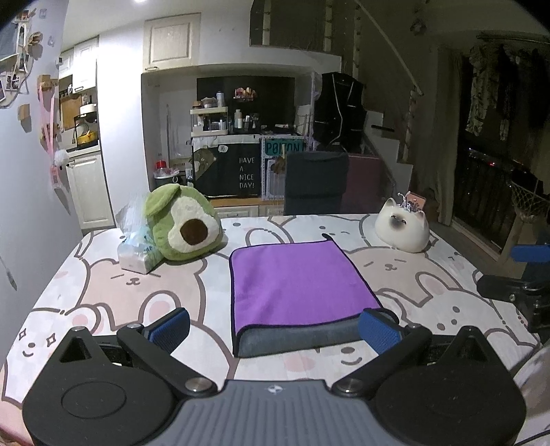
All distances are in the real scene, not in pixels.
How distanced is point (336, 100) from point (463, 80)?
1.908 metres

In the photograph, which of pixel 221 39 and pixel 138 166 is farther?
pixel 138 166

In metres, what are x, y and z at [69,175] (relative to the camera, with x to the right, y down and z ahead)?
(-1.976, -0.734, 1.827)

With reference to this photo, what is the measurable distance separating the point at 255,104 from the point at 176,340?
2373 mm

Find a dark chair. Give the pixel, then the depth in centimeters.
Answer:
(316,182), 143.5 centimeters

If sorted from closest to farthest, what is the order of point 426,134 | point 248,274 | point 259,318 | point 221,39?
point 259,318
point 248,274
point 221,39
point 426,134

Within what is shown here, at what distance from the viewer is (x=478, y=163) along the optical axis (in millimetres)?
2175

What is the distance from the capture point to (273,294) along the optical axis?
0.507m

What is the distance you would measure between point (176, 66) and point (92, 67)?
834 mm

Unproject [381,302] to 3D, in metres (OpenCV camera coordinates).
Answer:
(0.225, 0.108, 0.499)

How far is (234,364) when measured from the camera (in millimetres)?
370

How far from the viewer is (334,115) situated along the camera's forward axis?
1953 mm

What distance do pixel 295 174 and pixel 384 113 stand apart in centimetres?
147.4

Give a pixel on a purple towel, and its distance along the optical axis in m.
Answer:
(296, 278), 0.556 m

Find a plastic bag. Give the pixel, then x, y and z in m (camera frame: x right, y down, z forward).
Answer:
[138, 247], at (-0.309, -0.007, 0.528)

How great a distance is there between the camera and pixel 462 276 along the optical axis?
22.38 inches

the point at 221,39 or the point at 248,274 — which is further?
the point at 221,39

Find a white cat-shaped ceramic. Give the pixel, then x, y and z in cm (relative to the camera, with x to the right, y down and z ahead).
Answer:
(402, 226), at (36.1, -6.7, 65.5)

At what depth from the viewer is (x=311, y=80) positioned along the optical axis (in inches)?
72.06

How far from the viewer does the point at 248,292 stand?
0.508 m

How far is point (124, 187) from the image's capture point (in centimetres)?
202.6

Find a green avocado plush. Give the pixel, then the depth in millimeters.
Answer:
[182,223], 575 millimeters
